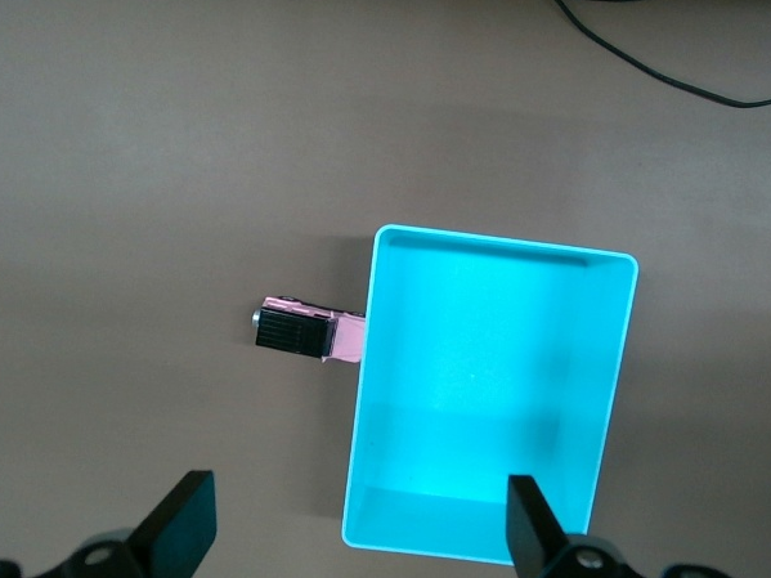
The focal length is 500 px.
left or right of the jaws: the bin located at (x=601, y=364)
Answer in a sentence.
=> The lateral correction needed for the bin located at (x=601, y=364) is to the right.
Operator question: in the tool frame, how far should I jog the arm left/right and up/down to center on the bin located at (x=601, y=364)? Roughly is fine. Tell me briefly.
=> Go 20 cm to the right and 3 cm down.
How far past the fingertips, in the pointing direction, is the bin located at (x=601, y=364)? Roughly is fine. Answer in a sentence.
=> The forward offset of the bin located at (x=601, y=364) from the gripper's fingertips along the tool axis is 30 cm.
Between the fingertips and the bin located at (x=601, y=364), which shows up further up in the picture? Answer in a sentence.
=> In the picture, the bin located at (x=601, y=364) appears further up.
